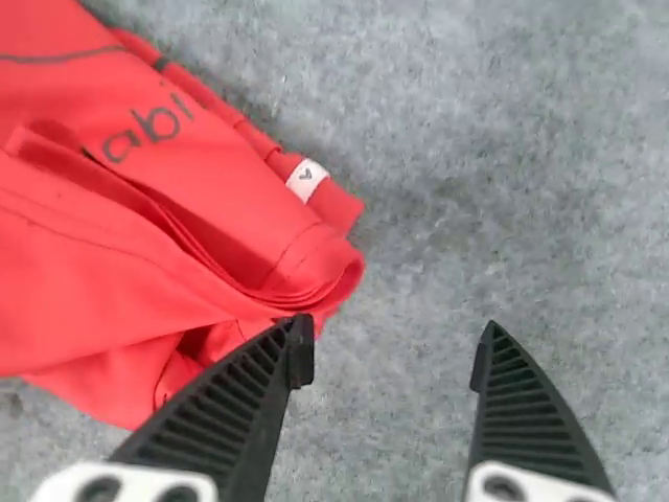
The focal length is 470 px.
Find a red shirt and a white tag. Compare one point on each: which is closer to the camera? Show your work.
Red shirt: pixel (106, 241), depth ≈ 15.5 cm
White tag: pixel (304, 178), depth ≈ 17.5 cm
Depths: 15.5 < 17.5
Closer: red shirt
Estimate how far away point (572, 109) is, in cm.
20.0
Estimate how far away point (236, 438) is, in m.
0.087
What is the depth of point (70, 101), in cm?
16.2
